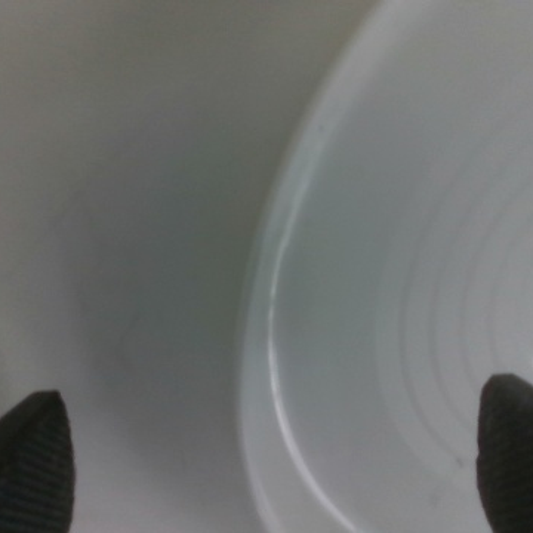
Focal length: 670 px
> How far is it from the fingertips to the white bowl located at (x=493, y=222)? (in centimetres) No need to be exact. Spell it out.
Seven centimetres
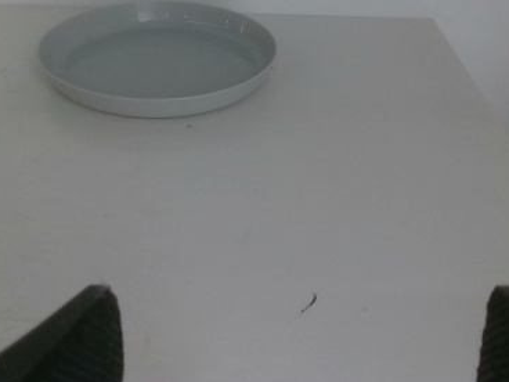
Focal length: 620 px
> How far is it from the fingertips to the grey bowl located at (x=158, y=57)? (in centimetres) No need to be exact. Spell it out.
Forty-four centimetres
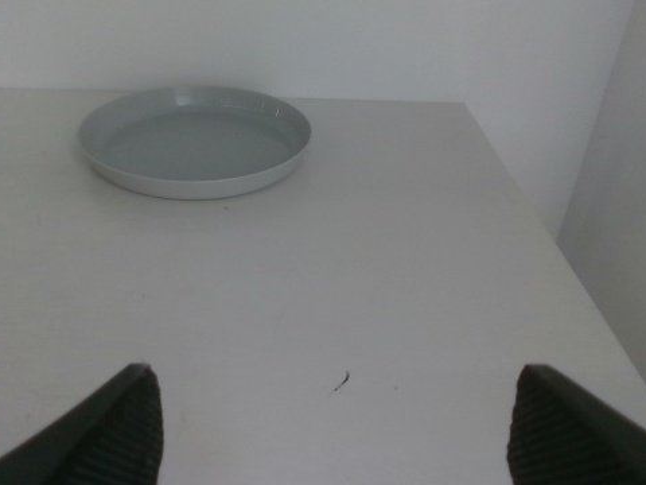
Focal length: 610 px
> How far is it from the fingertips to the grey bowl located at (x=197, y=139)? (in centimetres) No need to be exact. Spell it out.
Forty-four centimetres
